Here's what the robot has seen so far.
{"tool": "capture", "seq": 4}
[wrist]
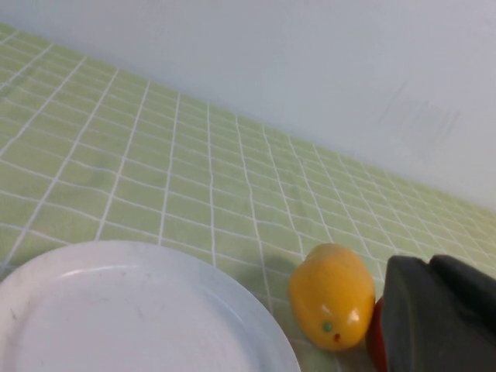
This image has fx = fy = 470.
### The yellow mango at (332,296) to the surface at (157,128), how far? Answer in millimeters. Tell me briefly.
That's roughly 349 millimetres.

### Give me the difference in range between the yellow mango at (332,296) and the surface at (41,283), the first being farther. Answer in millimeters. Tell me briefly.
Roughly 44 millimetres farther from the camera.

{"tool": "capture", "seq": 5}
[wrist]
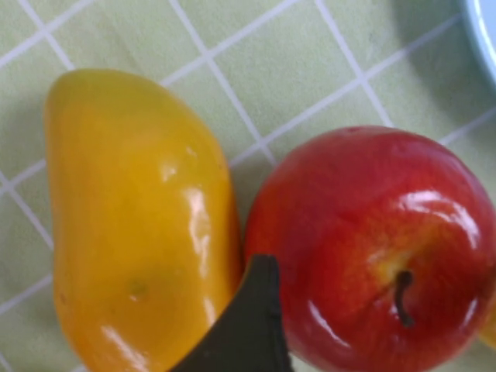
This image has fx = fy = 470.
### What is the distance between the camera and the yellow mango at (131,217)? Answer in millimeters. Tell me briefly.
Its depth is about 140 millimetres.

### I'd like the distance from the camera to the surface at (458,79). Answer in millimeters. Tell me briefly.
About 186 millimetres from the camera.

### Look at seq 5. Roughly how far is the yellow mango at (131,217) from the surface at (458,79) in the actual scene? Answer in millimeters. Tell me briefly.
Close to 137 millimetres.

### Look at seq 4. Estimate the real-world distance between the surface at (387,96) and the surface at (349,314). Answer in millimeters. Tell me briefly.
Somewhere around 529 millimetres.

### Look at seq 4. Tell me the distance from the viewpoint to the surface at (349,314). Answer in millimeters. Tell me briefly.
The camera is 326 millimetres from the surface at (349,314).

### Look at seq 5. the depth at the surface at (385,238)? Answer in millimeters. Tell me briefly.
The depth is 130 millimetres.

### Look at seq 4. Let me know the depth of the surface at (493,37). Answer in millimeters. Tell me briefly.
Depth: 723 millimetres.

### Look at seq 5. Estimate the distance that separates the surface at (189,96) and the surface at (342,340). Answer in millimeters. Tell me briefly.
About 109 millimetres apart.

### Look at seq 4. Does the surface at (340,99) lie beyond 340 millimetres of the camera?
Yes

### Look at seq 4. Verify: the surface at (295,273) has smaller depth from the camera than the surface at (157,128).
Yes

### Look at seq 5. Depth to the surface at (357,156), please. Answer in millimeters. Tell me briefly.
About 136 millimetres.

